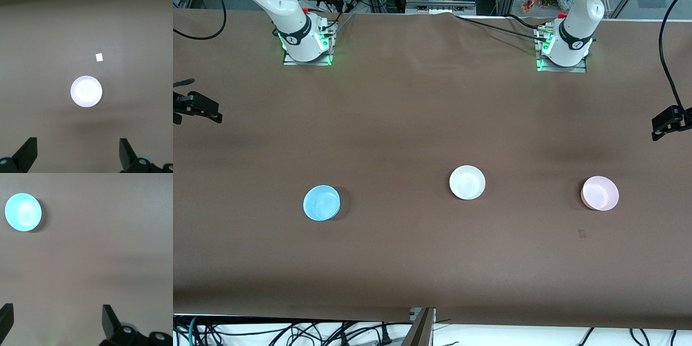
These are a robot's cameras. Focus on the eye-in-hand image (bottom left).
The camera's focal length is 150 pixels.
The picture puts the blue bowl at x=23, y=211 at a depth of 52 cm.
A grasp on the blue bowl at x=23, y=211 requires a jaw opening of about 12 cm.
